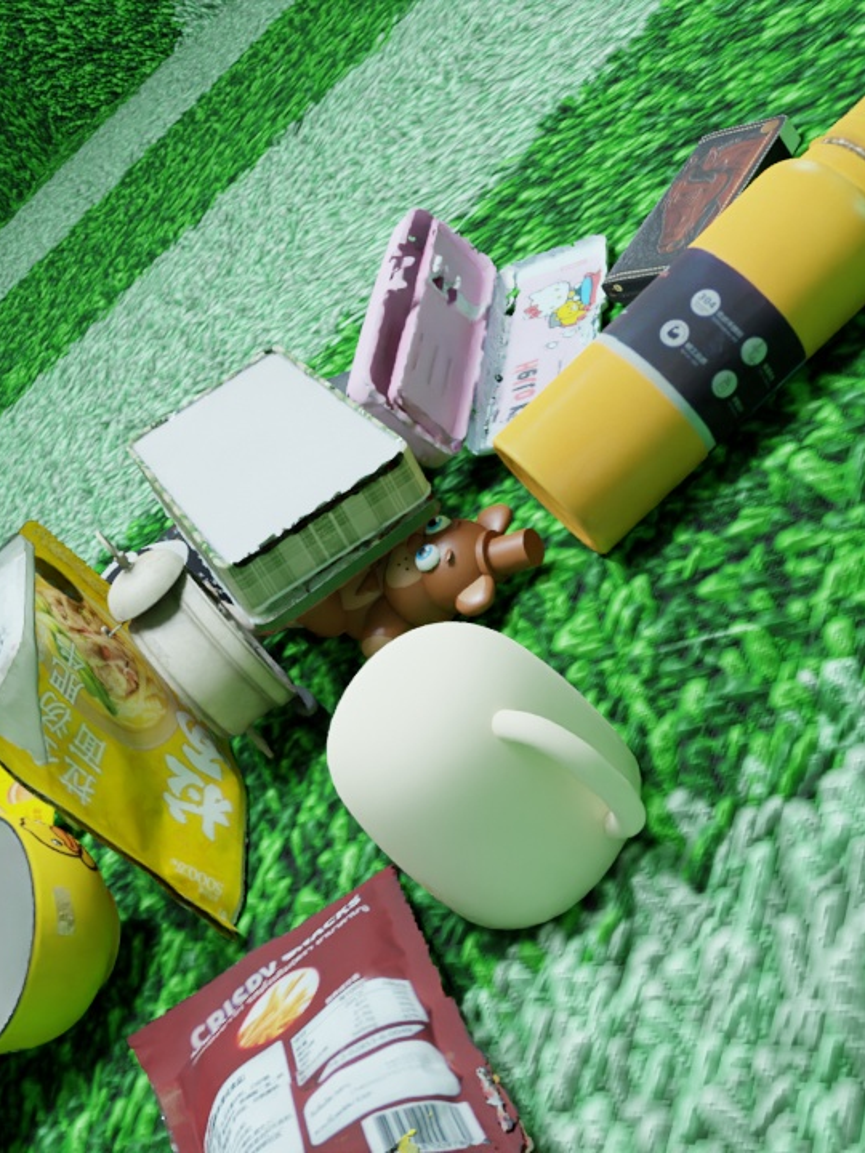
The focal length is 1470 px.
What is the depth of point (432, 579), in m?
0.711
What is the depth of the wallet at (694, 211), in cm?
83.4
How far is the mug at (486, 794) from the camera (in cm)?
56.0
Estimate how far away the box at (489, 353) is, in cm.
86.4
